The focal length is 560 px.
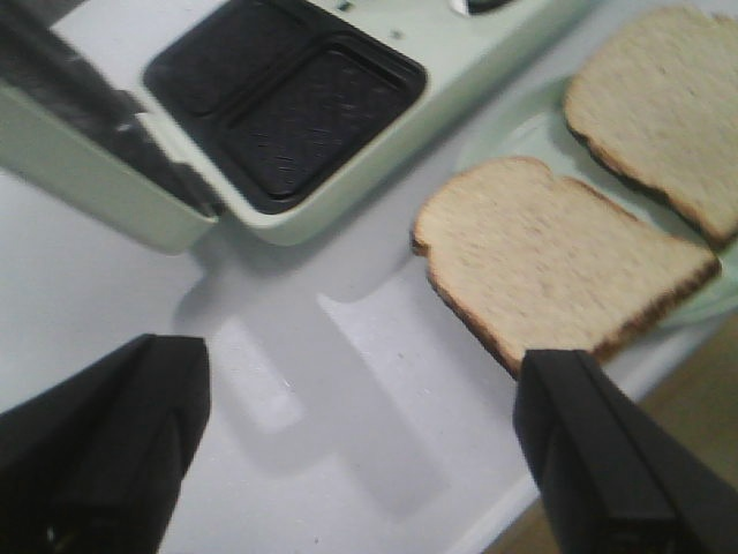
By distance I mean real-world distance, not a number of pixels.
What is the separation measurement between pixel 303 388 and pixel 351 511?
0.076m

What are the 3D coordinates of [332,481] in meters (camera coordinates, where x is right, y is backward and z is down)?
(-0.020, -0.306, 0.124)

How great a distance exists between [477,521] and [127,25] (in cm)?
65.9

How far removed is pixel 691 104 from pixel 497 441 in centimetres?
21.7

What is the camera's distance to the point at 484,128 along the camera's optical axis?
0.363 meters

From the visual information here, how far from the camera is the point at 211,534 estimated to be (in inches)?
12.47

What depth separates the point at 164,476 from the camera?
85 millimetres

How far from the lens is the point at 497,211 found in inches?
12.61

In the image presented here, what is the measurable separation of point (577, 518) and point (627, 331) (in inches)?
7.98

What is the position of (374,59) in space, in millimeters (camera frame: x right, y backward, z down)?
(3, -381, -129)

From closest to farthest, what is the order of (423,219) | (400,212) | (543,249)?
(543,249), (423,219), (400,212)

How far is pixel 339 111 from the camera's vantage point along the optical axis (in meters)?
0.373

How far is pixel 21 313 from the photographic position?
1.559 ft

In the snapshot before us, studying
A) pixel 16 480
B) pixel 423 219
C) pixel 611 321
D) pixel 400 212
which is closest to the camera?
pixel 16 480

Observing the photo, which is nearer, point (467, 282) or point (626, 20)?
point (467, 282)

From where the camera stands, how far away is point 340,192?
13.65 inches

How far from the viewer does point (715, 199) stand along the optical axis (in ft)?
0.944

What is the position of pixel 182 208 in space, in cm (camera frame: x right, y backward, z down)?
(-9.4, -28.5, -2.2)

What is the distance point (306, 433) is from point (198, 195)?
148 millimetres

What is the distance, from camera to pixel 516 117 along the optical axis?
0.369 meters

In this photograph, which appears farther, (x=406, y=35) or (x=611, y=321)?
(x=406, y=35)

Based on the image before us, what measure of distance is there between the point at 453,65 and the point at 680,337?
7.93 inches

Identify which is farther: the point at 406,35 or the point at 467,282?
the point at 406,35
